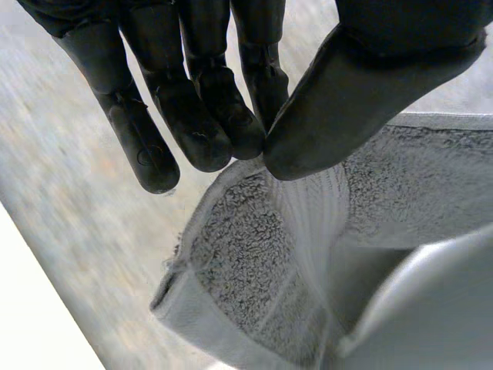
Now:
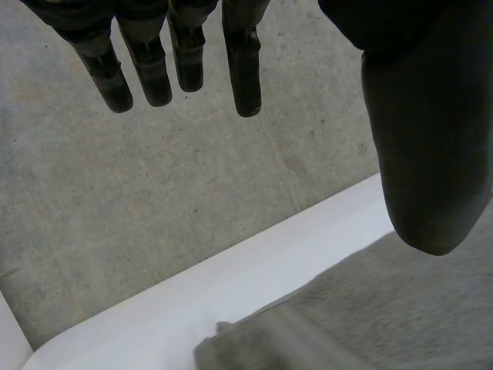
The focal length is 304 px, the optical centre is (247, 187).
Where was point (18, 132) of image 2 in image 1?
[101, 205]
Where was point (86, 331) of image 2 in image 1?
out of view
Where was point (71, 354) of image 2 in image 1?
out of view
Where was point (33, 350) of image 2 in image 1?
out of view
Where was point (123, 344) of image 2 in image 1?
out of view
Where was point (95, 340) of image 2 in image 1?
out of view
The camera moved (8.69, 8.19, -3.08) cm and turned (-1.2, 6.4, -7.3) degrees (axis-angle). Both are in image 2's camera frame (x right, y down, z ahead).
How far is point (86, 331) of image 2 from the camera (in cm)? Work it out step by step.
In image 1: out of view, so can't triangulate
Depth by eye ≈ 51.3 cm
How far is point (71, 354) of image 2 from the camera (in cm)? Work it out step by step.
In image 1: out of view, so can't triangulate
Depth by eye ≈ 45.6 cm
